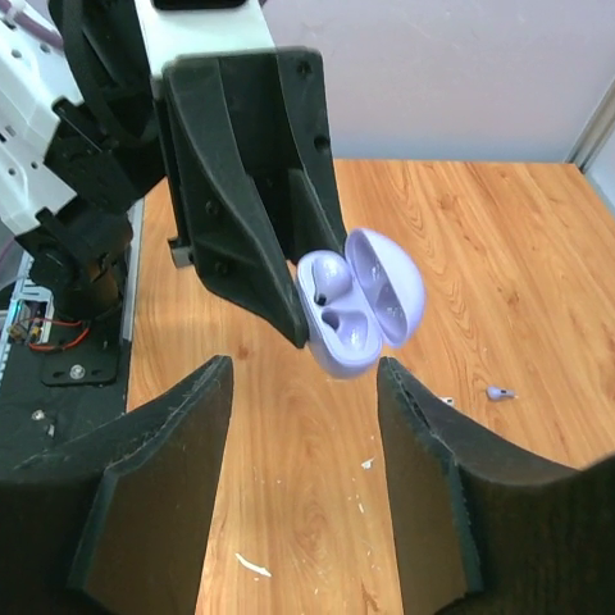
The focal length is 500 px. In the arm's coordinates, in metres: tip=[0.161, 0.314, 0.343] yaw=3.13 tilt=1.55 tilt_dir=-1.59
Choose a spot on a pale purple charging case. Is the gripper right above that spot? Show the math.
Pale purple charging case: at (382, 310)
Where the gripper would land: (252, 583)
Offset right in the picture ≈ 0.028 m
Offset up in the picture ≈ 0.031 m
Picture right, in the arm's axes = (cos(yaw), sin(yaw)) = (cos(3.13), sin(3.13)) = (-1.000, 0.012)
Picture up, in the arm's axes = (-sin(yaw), cos(yaw)) = (-0.012, -1.000)
Move = offset right * picture right + offset up * picture up = 0.028 * (-1.000, 0.012) + 0.031 * (-0.012, -1.000) = (-0.028, -0.031) m
Goal = tip + move = (0.161, 0.314) + (-0.028, -0.031) = (0.133, 0.283) m
Length of the move = sqrt((-0.028)^2 + (-0.031)^2) = 0.042 m
Lined up (within 0.02 m)? 0.042 >= 0.02, so no
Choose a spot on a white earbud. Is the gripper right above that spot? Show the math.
White earbud: at (331, 269)
Where the gripper would land: (252, 583)
Offset right in the picture ≈ 0.008 m
Offset up in the picture ≈ 0.046 m
Picture right, in the arm's axes = (cos(yaw), sin(yaw)) = (cos(3.13), sin(3.13)) = (-1.000, 0.012)
Picture up, in the arm's axes = (-sin(yaw), cos(yaw)) = (-0.012, -1.000)
Move = offset right * picture right + offset up * picture up = 0.008 * (-1.000, 0.012) + 0.046 * (-0.012, -1.000) = (-0.009, -0.046) m
Goal = tip + move = (0.161, 0.314) + (-0.009, -0.046) = (0.152, 0.268) m
Length of the move = sqrt((-0.009)^2 + (-0.046)^2) = 0.047 m
Lined up (within 0.02 m)? 0.047 >= 0.02, so no
